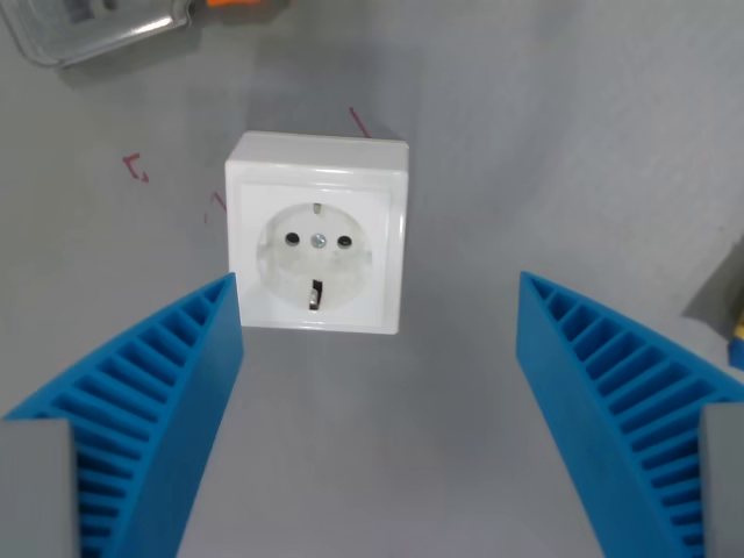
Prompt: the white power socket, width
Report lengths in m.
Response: 0.060 meters

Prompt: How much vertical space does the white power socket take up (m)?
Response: 0.050 meters

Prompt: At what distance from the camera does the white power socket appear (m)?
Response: 0.248 meters

